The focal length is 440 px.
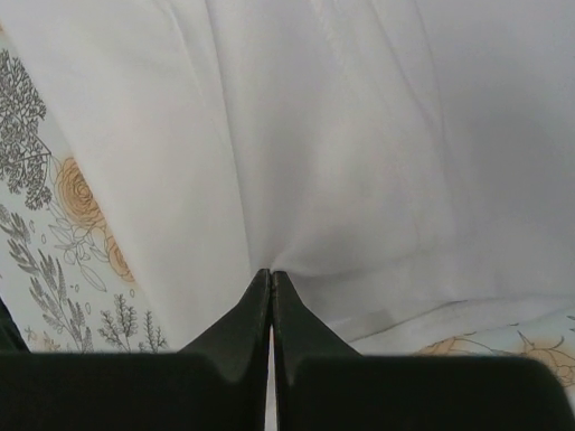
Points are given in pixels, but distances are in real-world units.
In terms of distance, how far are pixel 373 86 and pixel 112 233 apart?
15.2 cm

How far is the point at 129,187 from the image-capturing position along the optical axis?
0.717ft

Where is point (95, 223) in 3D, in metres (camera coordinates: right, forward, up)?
(-0.103, 0.232, -0.004)

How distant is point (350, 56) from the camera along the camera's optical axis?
0.161 meters

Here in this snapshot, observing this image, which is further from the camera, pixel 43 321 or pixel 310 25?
pixel 43 321

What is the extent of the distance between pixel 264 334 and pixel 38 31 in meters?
0.206

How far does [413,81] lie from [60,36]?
16.9 cm

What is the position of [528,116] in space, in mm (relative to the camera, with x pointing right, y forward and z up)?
(82, 151, 34)

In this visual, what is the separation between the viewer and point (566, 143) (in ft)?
0.490

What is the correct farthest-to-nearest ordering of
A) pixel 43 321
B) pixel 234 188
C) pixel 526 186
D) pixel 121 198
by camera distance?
pixel 43 321
pixel 121 198
pixel 234 188
pixel 526 186

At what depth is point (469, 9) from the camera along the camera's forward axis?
150 mm

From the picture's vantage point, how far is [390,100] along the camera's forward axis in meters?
0.162

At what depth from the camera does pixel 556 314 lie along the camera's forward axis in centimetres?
16.3

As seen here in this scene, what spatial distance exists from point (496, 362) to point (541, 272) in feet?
0.490

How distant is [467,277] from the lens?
0.555 feet

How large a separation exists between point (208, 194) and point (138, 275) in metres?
0.066

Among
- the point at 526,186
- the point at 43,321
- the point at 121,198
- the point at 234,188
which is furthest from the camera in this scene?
the point at 43,321

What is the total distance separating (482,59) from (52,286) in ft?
0.824

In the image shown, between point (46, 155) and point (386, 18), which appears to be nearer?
point (386, 18)

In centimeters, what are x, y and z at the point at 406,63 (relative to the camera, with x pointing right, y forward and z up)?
(4.3, 15.9, 5.5)

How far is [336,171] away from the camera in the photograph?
0.552 feet

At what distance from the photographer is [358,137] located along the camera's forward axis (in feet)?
0.542

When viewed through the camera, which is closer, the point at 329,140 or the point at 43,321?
the point at 329,140
